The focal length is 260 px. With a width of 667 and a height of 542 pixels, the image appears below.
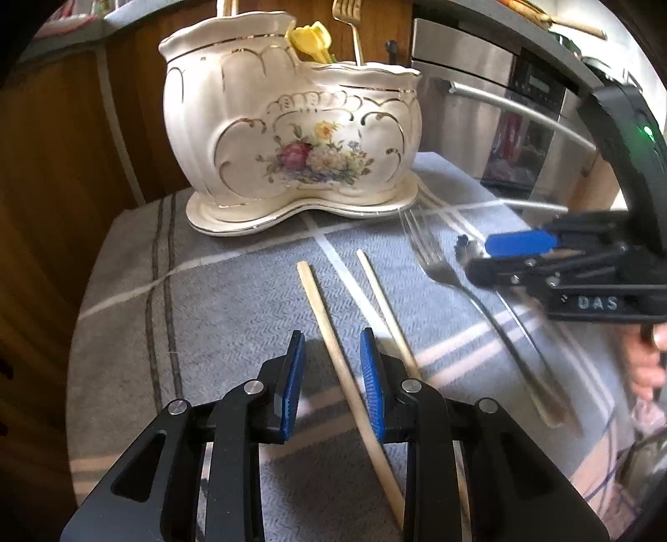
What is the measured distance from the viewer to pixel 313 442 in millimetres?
97

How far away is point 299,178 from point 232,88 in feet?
0.24

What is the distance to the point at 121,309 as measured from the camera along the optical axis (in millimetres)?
135

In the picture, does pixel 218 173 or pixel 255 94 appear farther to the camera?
pixel 218 173

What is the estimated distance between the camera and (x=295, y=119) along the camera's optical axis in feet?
0.40

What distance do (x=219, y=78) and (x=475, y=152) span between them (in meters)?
0.47

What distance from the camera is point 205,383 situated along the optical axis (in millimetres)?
112

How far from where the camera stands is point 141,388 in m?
0.10

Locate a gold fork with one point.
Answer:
(352,25)

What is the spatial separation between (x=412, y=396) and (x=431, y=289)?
0.323 ft

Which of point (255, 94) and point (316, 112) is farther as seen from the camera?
point (316, 112)

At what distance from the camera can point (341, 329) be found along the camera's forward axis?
0.14 meters

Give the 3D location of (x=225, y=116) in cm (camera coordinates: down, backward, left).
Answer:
(-8.0, -10.3, 5.5)

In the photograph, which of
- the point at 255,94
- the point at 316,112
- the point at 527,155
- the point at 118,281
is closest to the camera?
the point at 255,94

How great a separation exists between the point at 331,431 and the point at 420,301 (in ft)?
0.30

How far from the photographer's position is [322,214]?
0.20 metres

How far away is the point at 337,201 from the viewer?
0.18m

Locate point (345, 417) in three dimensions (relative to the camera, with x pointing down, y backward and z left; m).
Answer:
(0.066, -0.106, -0.005)
